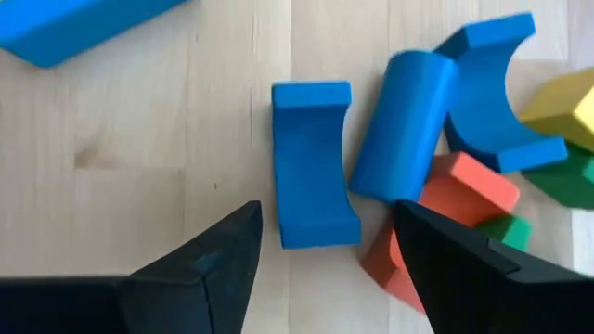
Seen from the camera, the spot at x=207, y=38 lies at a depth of 13.6 centimetres.
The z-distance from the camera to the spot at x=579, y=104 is 11.8 centimetres.
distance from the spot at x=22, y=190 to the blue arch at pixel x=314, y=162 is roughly 12.5 centimetres
